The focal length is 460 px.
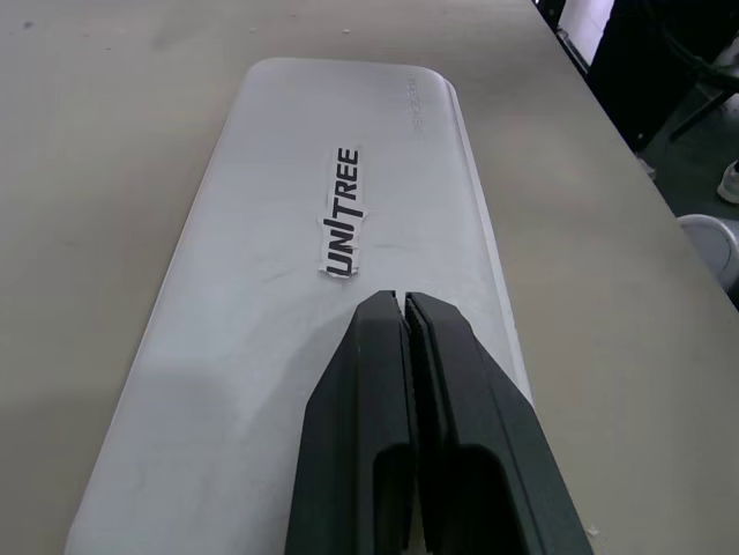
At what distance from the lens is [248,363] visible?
10.3 centimetres

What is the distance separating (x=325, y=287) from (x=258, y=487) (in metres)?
0.049

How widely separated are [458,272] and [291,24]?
0.752ft

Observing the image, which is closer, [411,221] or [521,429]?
[521,429]

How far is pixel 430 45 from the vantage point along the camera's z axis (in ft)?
0.854

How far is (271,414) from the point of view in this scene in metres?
0.094

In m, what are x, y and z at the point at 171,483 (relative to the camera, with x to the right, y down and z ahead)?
(-0.038, 0.039, 0.086)

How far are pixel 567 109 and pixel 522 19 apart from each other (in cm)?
12.1

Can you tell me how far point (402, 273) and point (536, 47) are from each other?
0.227m

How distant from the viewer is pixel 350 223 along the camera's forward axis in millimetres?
129

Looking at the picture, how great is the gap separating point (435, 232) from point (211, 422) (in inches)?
3.05

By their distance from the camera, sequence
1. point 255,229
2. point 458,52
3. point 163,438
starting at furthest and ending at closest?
point 458,52 > point 255,229 > point 163,438

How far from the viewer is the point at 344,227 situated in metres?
0.128

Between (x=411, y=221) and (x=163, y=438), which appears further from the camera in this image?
(x=411, y=221)

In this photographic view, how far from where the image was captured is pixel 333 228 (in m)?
0.128

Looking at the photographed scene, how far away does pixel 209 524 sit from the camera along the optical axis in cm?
8.0

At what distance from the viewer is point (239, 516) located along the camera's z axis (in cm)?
8.1

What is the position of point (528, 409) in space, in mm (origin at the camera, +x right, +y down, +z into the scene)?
(24, 20, 69)

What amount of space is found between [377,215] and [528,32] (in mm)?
232

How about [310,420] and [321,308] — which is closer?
[310,420]

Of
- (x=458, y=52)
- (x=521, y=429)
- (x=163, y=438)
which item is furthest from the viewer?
(x=458, y=52)

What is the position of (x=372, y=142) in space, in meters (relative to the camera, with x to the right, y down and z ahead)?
(0.001, -0.049, 0.161)

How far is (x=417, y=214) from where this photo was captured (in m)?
0.136
